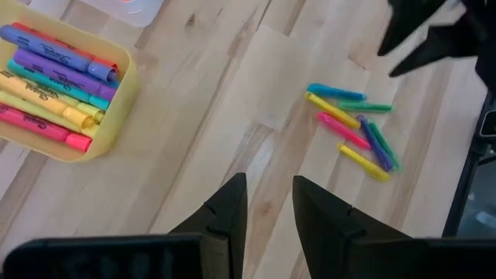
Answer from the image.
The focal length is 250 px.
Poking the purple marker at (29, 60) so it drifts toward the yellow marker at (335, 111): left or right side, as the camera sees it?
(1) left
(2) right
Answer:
1
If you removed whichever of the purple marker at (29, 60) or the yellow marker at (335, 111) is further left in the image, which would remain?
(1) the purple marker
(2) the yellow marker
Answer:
2
